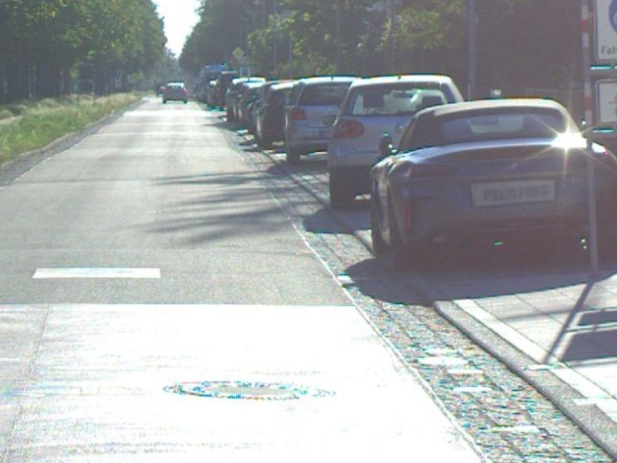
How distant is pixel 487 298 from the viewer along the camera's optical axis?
76.2 ft

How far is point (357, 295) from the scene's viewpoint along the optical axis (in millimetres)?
24108

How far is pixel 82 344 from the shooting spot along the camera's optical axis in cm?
1930

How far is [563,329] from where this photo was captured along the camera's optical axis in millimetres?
20057

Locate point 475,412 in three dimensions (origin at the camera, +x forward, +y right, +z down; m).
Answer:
(15.32, 0.78, 0.83)

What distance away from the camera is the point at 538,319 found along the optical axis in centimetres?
2114

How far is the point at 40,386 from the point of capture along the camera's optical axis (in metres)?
16.1

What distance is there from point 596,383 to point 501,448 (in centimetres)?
274

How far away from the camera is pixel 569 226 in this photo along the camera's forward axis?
25850 millimetres

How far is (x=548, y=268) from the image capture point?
26320mm

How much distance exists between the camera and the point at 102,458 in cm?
1310

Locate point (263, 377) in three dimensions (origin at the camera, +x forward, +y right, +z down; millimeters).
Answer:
(16808, -229, 740)

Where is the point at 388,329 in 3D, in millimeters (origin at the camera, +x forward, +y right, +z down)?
(20646, 496, 607)
